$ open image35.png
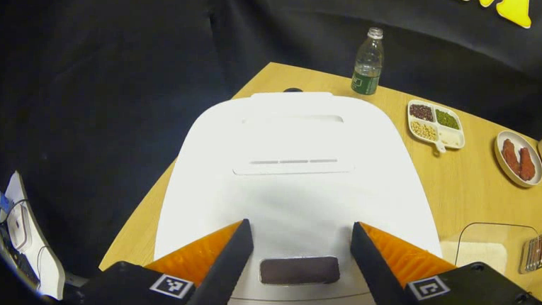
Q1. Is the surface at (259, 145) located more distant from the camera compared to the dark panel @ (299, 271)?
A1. yes

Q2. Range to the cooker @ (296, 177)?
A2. Seen from the camera, the cooker @ (296, 177) lies at a depth of 19.6 centimeters.

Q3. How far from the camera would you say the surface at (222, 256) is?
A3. The range from the camera to the surface at (222, 256) is 11.4 centimeters.

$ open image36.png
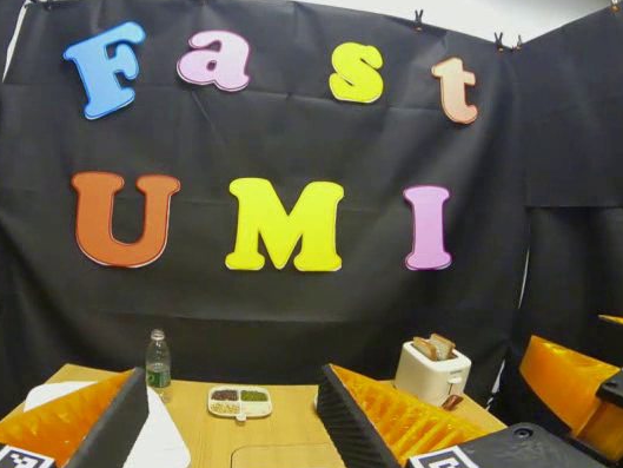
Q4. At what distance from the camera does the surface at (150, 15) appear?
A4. The surface at (150, 15) has a depth from the camera of 88.7 centimeters.

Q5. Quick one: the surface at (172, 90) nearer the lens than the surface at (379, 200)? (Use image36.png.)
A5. yes

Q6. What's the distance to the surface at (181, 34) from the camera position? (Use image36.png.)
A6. The distance from the camera to the surface at (181, 34) comes out to 92.6 centimeters.

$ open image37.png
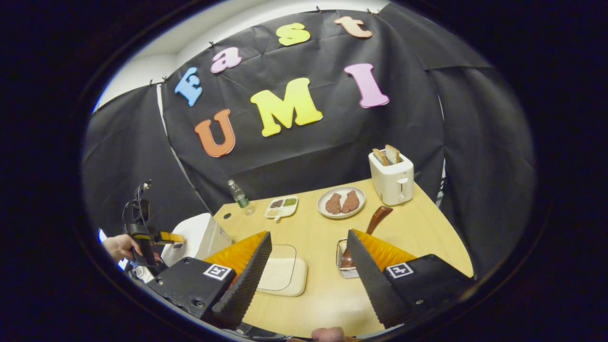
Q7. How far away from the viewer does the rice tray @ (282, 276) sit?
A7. The z-distance from the camera to the rice tray @ (282, 276) is 34.0 centimeters.

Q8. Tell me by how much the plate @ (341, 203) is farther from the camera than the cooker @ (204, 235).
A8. Compared with the cooker @ (204, 235), the plate @ (341, 203) is farther from the lens by 25.4 centimeters.

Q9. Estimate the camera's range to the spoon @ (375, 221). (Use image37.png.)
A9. Looking through the camera, the spoon @ (375, 221) is about 28.0 centimeters away.

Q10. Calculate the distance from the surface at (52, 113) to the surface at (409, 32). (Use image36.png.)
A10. The actual distance between the surface at (52, 113) and the surface at (409, 32) is close to 119.9 centimeters.

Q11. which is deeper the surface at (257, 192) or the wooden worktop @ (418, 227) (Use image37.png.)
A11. When the surface at (257, 192) and the wooden worktop @ (418, 227) are compared by camera distance, the farther is the surface at (257, 192).

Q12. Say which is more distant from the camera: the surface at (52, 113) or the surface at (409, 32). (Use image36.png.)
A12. Of the surface at (52, 113) and the surface at (409, 32), the camera is farther from the surface at (409, 32).

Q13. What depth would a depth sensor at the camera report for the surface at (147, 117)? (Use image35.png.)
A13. The surface at (147, 117) sits 66.2 centimeters from the camera.

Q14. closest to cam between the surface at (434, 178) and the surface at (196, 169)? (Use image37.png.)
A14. Out of the surface at (434, 178) and the surface at (196, 169), closest to the camera is the surface at (434, 178).

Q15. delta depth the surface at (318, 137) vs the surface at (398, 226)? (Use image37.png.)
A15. The depth of the surface at (318, 137) minus the depth of the surface at (398, 226) comes out to 40.8 centimeters.

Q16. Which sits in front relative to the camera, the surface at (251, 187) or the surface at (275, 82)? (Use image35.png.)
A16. Of the surface at (251, 187) and the surface at (275, 82), the lower depth value goes to the surface at (251, 187).

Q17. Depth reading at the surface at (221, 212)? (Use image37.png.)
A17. Relative to the camera, the surface at (221, 212) sits at a depth of 87.4 centimeters.

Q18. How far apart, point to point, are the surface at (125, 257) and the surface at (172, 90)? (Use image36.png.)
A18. The surface at (172, 90) lies at a distance from the surface at (125, 257) of about 56.3 centimeters.

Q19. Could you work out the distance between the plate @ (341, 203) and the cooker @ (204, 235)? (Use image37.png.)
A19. Between the plate @ (341, 203) and the cooker @ (204, 235), the distance is 54.4 centimeters.

